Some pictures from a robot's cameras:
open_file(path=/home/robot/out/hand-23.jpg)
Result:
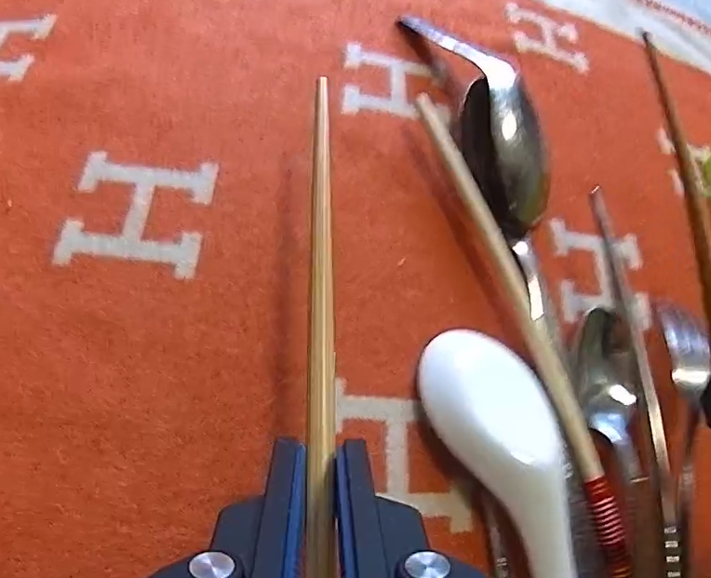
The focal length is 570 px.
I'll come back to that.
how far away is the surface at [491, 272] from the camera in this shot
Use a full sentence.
Along the camera's viewing axis, the surface at [491, 272] is 19.9 cm out.
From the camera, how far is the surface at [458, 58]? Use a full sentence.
The distance from the camera to the surface at [458, 58] is 25.1 cm.
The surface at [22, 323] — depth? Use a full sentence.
The depth of the surface at [22, 323] is 14.9 cm.
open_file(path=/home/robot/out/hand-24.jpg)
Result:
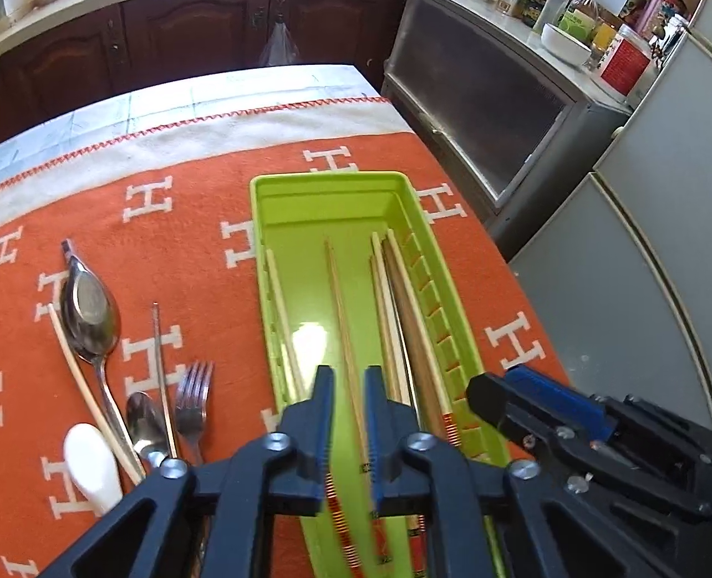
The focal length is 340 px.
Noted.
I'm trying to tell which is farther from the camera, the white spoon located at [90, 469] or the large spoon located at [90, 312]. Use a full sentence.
In terms of distance to the camera, between the white spoon located at [90, 469] and the large spoon located at [90, 312] the larger belongs to the large spoon.
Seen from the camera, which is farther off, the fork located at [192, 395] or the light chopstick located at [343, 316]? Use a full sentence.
Between the fork located at [192, 395] and the light chopstick located at [343, 316], the one lying at greater depth is the light chopstick.
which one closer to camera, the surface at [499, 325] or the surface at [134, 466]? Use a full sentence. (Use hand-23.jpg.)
Of the two, the surface at [499, 325] and the surface at [134, 466], the one nearest the camera is the surface at [134, 466].
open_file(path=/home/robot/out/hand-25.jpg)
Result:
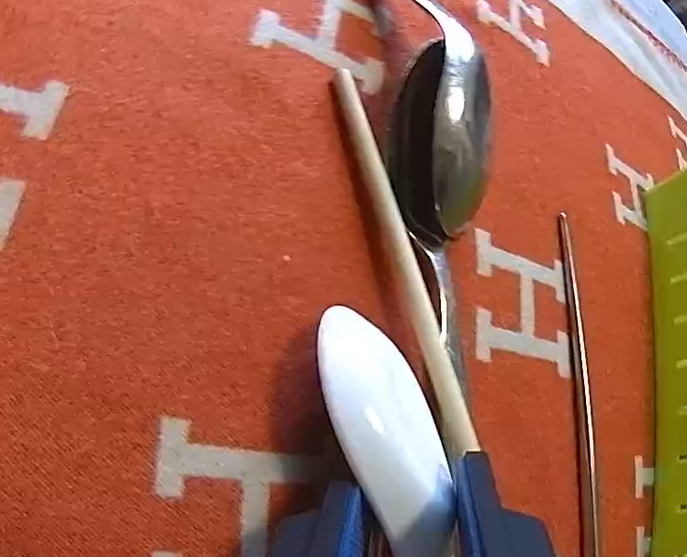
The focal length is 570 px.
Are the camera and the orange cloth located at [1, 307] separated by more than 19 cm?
No
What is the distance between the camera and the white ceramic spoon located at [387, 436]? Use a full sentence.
In camera coordinates, the white ceramic spoon located at [387, 436] has a depth of 10.8 cm.
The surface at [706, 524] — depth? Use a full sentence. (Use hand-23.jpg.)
From where the picture was taken, the surface at [706, 524] is about 17.6 cm away.
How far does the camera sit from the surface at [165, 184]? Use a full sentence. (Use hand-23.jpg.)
The camera's distance to the surface at [165, 184] comes out to 18.1 cm.
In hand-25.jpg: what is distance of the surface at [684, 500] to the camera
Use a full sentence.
Looking through the camera, the surface at [684, 500] is about 16.2 cm away.
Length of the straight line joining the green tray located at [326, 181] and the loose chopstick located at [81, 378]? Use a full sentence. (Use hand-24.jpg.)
From the green tray located at [326, 181] to the loose chopstick located at [81, 378] it is 22.3 cm.
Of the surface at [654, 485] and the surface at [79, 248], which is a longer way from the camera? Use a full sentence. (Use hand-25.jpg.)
Looking at the surface at [654, 485] and the surface at [79, 248], the one further back is the surface at [654, 485].
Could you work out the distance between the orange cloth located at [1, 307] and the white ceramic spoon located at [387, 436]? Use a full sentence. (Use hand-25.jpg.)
The segment joining the orange cloth located at [1, 307] and the white ceramic spoon located at [387, 436] has a length of 8.0 cm.
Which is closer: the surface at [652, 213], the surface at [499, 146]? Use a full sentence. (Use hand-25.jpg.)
Depth-wise, of the surface at [652, 213] and the surface at [499, 146], the nearer is the surface at [499, 146].
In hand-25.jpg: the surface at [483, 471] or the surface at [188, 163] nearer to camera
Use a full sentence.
Comparing the surface at [483, 471] and the surface at [188, 163], the smaller distance from the camera belongs to the surface at [483, 471].
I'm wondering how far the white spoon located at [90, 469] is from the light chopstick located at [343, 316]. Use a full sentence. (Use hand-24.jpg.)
The actual distance between the light chopstick located at [343, 316] and the white spoon located at [90, 469] is close to 20.0 cm.
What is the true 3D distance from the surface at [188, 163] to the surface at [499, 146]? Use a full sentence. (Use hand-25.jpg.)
The 3D distance between the surface at [188, 163] and the surface at [499, 146] comes to 11.1 cm.
